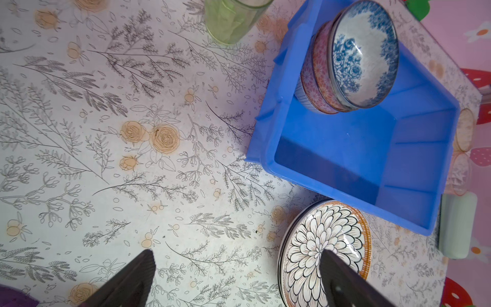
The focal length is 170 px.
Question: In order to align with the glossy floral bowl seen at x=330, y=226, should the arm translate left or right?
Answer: right

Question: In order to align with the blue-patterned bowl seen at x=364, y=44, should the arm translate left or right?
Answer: right

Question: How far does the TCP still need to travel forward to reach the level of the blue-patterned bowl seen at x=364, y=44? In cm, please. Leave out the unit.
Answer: 23.0

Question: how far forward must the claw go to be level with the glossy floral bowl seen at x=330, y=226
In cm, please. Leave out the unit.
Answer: 18.2

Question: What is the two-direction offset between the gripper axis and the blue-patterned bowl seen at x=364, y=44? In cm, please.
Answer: 18.6 to the right and 11.8 up

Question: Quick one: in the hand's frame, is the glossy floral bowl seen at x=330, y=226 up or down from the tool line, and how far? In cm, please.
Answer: 16.8 down

